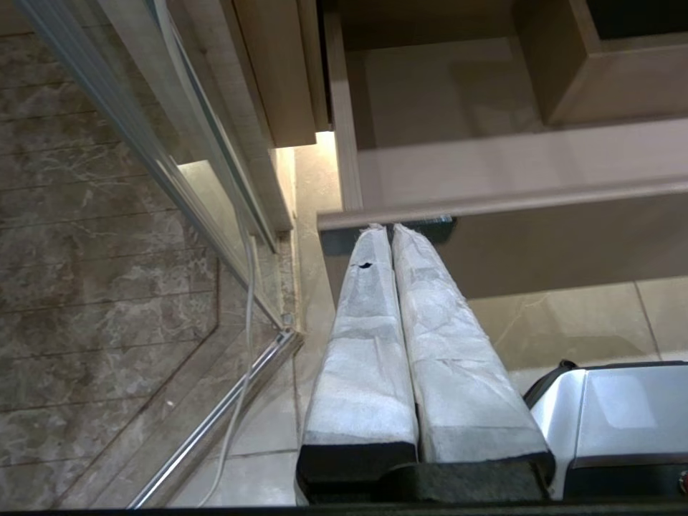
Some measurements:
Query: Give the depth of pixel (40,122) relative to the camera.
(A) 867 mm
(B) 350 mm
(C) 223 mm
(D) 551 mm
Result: (A) 867 mm
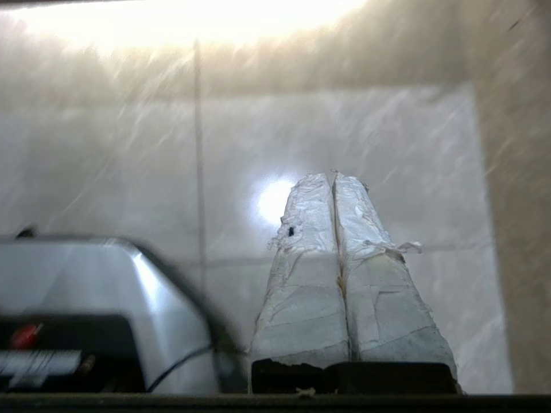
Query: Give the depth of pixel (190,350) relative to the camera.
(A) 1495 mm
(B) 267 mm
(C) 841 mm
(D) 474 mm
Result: (D) 474 mm
